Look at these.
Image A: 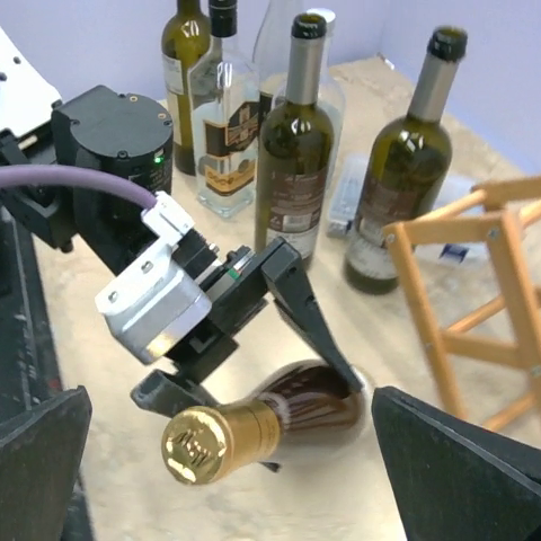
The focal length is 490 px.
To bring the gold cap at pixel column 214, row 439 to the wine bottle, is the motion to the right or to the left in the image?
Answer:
right
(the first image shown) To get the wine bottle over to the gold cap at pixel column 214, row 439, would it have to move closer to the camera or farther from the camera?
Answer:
closer
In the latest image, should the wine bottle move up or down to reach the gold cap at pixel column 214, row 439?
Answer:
down
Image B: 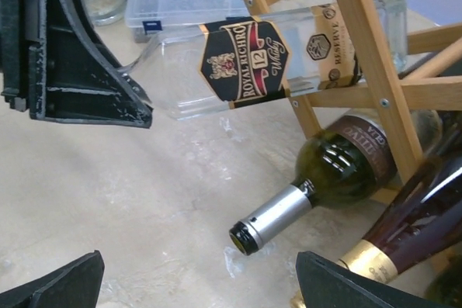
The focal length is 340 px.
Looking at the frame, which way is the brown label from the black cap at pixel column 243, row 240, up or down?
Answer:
up
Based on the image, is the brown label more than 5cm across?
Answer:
yes
